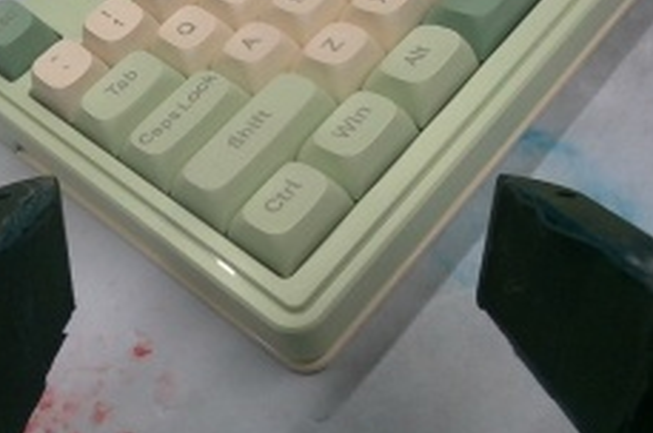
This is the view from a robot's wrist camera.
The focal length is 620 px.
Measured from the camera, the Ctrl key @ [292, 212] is 12.8 cm away.
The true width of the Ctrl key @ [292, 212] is 2.1 cm.
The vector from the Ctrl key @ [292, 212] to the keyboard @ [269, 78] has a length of 4.3 cm.
